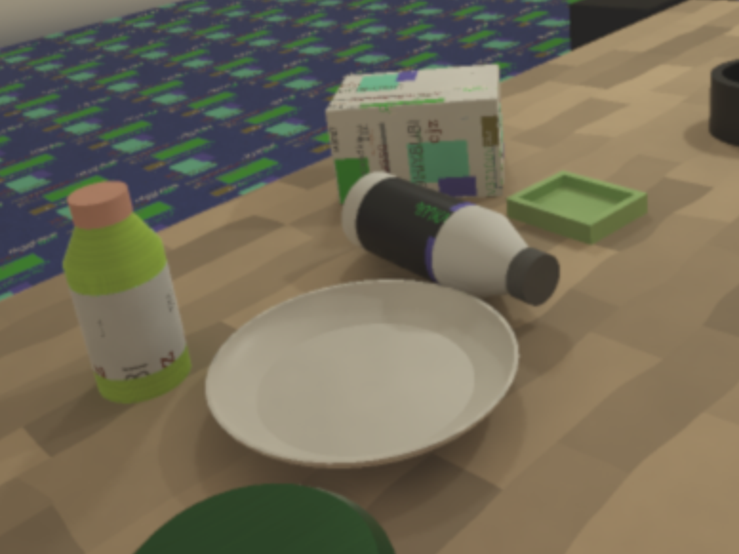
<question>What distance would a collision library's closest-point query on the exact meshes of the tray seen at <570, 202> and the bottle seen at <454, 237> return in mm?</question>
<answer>61 mm.</answer>
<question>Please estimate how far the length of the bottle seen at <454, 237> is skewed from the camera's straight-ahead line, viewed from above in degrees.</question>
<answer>34 degrees.</answer>
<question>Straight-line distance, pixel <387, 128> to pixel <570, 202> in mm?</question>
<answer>141 mm.</answer>
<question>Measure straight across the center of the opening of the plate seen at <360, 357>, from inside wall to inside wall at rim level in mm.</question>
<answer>153 mm.</answer>
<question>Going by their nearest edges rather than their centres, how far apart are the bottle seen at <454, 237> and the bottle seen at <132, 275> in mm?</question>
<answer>132 mm.</answer>
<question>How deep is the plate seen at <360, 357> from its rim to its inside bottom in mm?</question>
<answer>16 mm.</answer>
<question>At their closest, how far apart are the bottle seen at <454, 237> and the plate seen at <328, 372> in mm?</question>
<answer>6 mm.</answer>
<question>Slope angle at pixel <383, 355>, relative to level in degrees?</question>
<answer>0 degrees.</answer>
